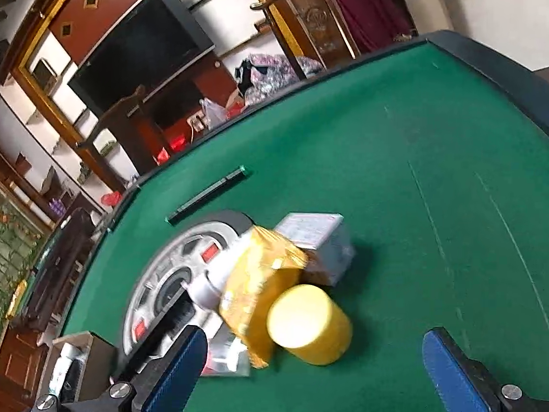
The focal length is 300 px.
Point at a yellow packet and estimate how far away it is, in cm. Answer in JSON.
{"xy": [260, 284], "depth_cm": 18.3}
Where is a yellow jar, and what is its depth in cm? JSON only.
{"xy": [308, 323], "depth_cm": 16.0}
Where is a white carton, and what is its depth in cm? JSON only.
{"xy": [318, 236], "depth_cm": 18.4}
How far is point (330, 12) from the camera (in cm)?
85.0
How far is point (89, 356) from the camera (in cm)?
24.6
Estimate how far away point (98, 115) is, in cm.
183.8
